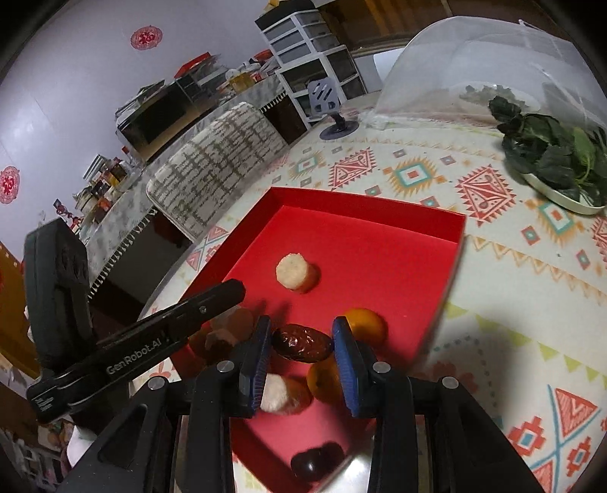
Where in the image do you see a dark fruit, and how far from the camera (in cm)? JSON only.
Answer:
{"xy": [317, 460], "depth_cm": 10.2}

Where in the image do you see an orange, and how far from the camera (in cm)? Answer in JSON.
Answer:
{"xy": [366, 325], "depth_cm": 14.1}

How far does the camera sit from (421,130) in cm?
28.7

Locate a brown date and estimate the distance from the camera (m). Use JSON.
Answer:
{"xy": [301, 343], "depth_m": 0.105}

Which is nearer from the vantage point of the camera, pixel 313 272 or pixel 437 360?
pixel 437 360

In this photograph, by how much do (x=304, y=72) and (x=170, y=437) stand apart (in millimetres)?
1547

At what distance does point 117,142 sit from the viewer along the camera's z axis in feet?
3.25

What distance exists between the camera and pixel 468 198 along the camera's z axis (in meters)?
0.19

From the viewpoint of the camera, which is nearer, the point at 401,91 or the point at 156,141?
the point at 401,91

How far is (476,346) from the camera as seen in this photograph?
0.390 ft

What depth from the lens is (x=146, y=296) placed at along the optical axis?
4.605 feet

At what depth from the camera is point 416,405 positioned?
0.06 meters

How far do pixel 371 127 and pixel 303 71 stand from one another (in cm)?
112.9

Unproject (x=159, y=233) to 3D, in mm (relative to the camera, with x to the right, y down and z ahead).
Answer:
(-931, -187, 1332)

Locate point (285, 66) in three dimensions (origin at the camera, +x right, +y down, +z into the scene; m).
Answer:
(-0.091, -1.199, 1.050)

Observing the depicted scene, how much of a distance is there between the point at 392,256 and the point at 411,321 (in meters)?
0.06

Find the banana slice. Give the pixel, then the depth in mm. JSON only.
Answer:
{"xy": [292, 271], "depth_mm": 201}

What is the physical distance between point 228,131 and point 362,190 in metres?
0.47

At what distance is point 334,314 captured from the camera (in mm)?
185

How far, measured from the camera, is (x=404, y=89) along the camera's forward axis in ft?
0.95

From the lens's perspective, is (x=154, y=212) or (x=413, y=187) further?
(x=154, y=212)
